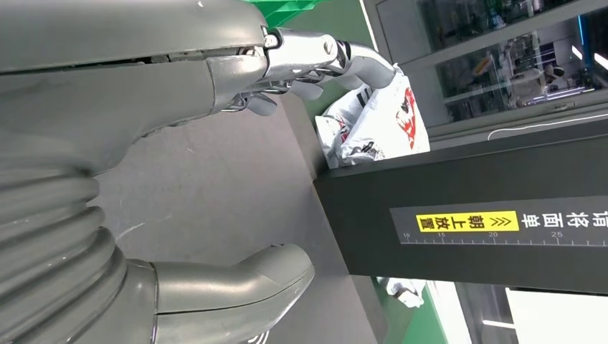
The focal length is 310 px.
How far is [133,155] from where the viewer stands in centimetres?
21.6
